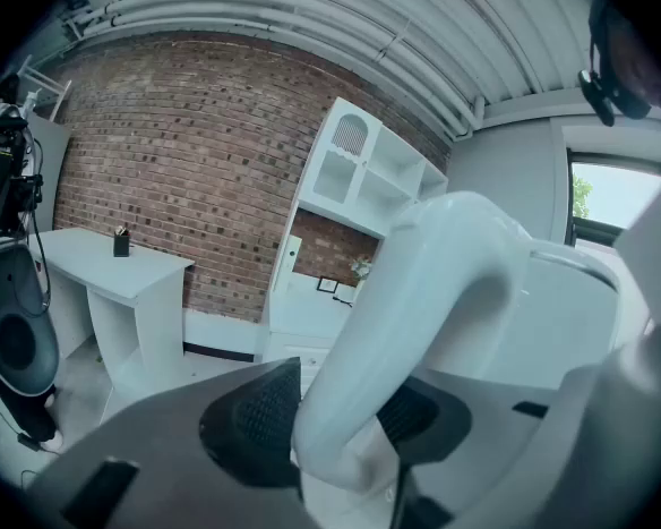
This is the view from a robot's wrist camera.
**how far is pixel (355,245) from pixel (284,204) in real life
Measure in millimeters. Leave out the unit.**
628

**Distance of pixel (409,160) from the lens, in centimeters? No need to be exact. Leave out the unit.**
112

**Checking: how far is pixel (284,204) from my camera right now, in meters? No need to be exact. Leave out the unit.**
1.14

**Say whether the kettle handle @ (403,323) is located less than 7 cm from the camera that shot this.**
Yep.

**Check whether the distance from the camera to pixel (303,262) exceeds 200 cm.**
Nope.

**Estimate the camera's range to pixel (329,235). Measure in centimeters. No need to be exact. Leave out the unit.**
128

